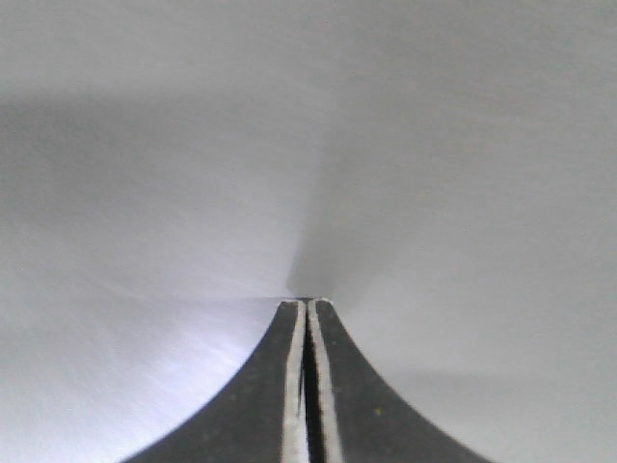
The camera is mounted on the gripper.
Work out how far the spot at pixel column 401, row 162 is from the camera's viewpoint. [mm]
104 millimeters
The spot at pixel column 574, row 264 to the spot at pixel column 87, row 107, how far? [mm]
115 millimeters
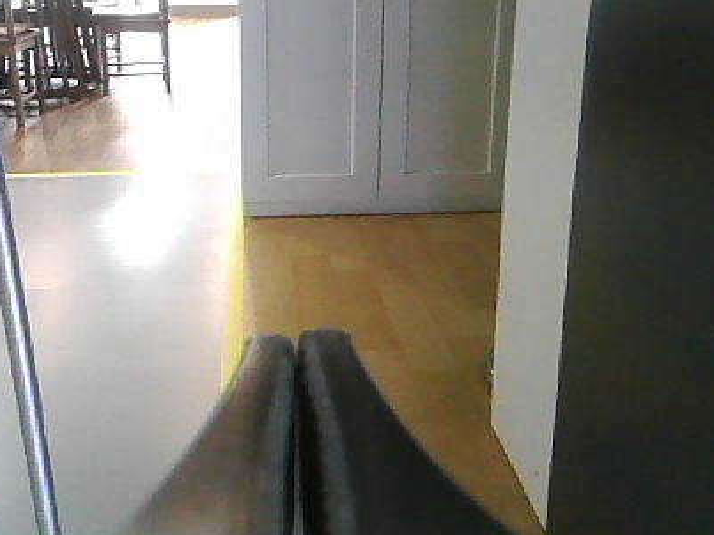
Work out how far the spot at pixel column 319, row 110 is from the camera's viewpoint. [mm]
2746 millimeters
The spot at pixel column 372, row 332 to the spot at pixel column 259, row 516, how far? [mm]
2068 millimeters
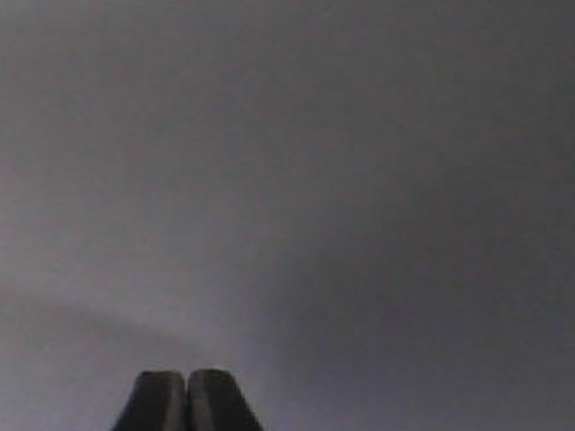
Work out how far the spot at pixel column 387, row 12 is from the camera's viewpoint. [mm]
100 millimeters
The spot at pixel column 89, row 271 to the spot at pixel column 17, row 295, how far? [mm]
17 millimeters
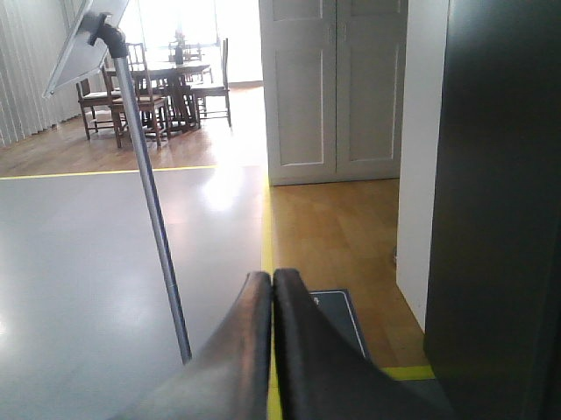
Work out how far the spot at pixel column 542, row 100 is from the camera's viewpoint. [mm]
689 millimeters
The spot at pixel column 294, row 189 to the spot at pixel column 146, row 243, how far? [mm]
1028 millimeters
